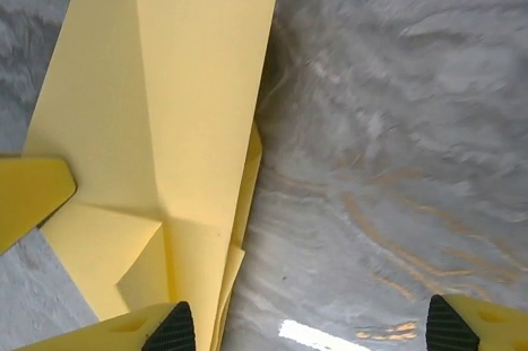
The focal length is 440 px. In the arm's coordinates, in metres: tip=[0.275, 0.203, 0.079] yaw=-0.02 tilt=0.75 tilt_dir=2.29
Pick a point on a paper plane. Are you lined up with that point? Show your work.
Paper plane: pixel (157, 95)
Going straight down, the gripper lands at: (410, 270)
Offset right in the image: about -0.084 m
Offset up in the image: about 0.065 m
Image right, in the arm's axes = (cos(yaw), sin(yaw)) = (cos(-0.02), sin(-0.02)) = (1.000, -0.020)
Image up, in the arm's axes = (-sin(yaw), cos(yaw)) = (0.020, 1.000)
Move = offset right * image right + offset up * image up = -0.084 * (1.000, -0.020) + 0.065 * (0.020, 1.000) = (-0.083, 0.067) m
Goal = tip + move = (0.275, 0.203) + (-0.083, 0.067) = (0.192, 0.270) m
Distance to move = sqrt((-0.083)^2 + 0.067^2) = 0.107 m
Lined up (within 0.02 m)? 0.107 >= 0.02, so no
